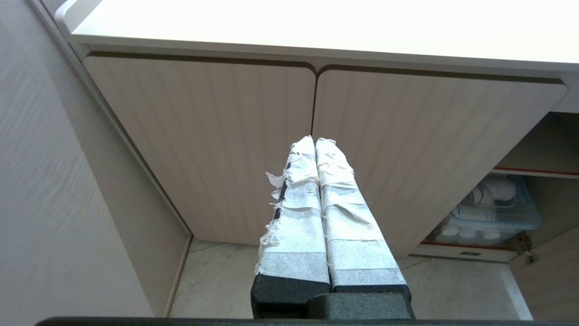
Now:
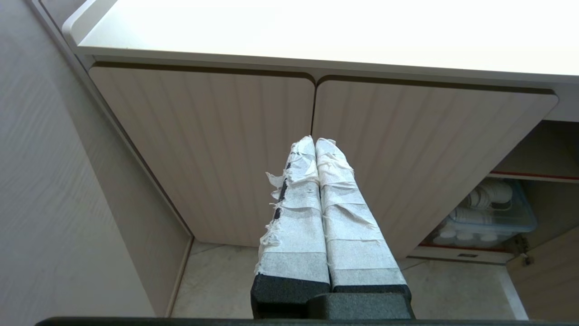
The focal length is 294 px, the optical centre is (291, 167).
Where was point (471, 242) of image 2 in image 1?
[473, 240]
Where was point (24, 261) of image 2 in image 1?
[15, 257]
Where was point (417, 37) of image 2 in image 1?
[420, 26]
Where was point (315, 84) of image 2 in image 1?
[316, 74]
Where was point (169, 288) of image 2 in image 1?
[168, 286]
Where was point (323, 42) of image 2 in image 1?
[324, 31]
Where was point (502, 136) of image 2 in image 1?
[507, 129]
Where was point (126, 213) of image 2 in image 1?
[123, 210]
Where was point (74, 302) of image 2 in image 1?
[69, 300]
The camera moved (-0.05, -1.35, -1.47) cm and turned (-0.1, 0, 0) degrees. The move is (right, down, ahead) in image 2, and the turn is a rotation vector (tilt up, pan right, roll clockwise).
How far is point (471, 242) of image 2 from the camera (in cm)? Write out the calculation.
In image 1: (473, 240)
Lens distortion: small
Without the rotation = (473, 240) rotated by (0.1, 0, 0) degrees = (473, 239)
Parallax in y = 239 - 242 = -3 px, too small to triangulate
Depth ~ 113.7 cm
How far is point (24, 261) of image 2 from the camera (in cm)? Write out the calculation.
In image 1: (15, 257)
Lens distortion: small
Without the rotation = (15, 257) rotated by (0.1, 0, 0) degrees = (15, 256)
Parallax in x = 15 - 24 = -9 px, too small to triangulate
Depth ~ 49.6 cm
